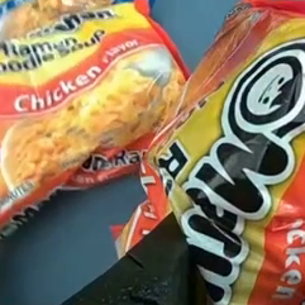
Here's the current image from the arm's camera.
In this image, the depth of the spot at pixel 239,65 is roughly 0.082 m.
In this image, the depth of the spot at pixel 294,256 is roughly 0.074 m.
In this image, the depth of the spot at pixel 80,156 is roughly 0.185 m.
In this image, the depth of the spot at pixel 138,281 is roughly 0.069 m.
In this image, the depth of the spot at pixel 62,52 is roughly 0.219 m.
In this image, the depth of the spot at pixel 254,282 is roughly 0.076 m.
